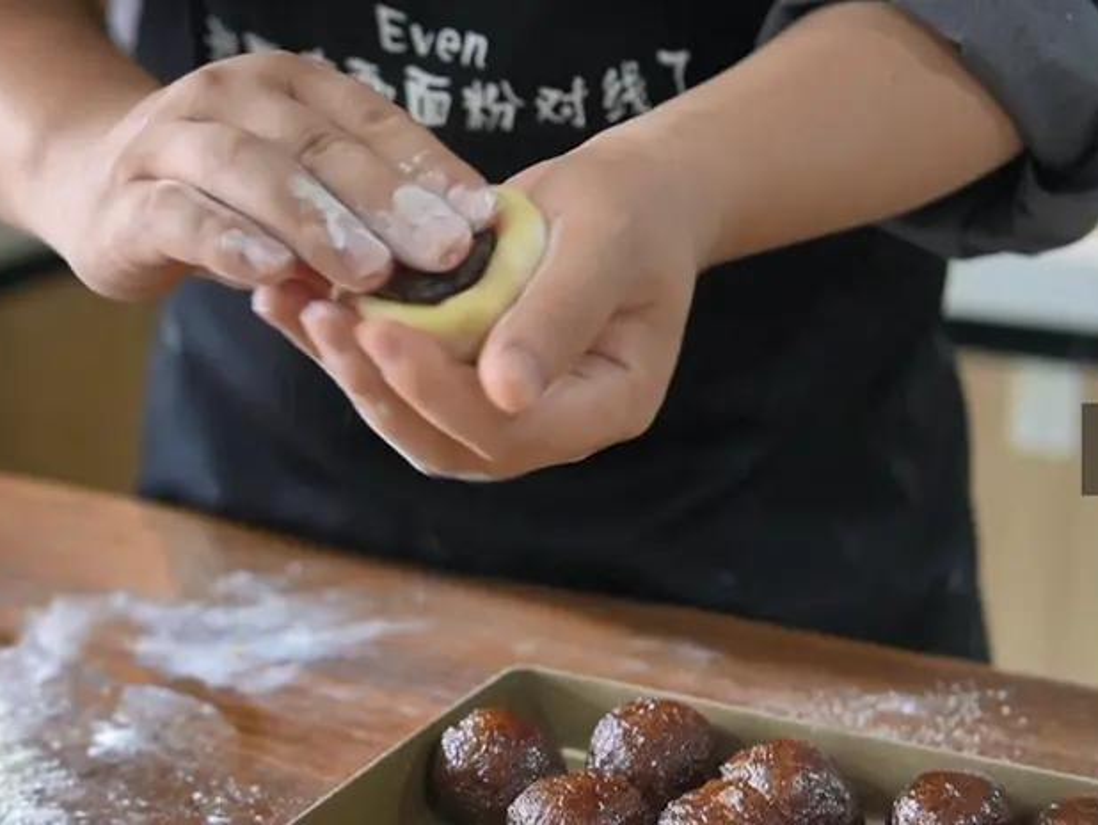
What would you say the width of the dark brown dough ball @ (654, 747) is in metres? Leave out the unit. 0.042
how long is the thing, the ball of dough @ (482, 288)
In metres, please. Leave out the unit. 0.056
